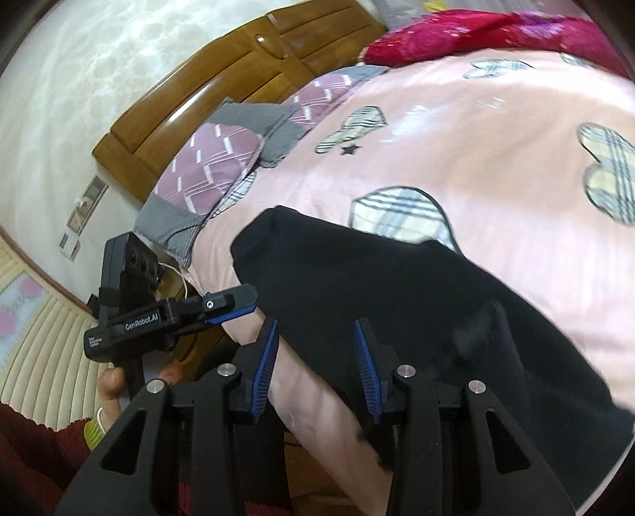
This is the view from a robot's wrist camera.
1. What's the distance from my viewpoint to the surface at (287, 390)? Tell me briefly.
Maybe 22.6 centimeters.
2. I need the actual distance from the surface at (287, 390) to the surface at (258, 97), not the on-screen one. Tell me briefly.
Close to 106.6 centimeters.
3. The surface at (344, 75) is how far from the camera? Tell me briefly.
69.9 centimeters, roughly.
4. Estimate the distance that separates the surface at (344, 75) and the surface at (372, 342). Tell me briefly.
94.0 centimeters
5. If I'm looking through this camera, how far away is the surface at (258, 97)? Answer in a sentence.
The depth is 85.4 centimeters.
6. In terms of depth, which comes first from the camera: the surface at (245, 415) or the surface at (372, 342)? Answer in a sentence.
The closer one is the surface at (245, 415).
7. I need to know which is nearer the camera, the surface at (483, 390) or the surface at (148, 117). Tell me briefly.
Should be the surface at (483, 390).
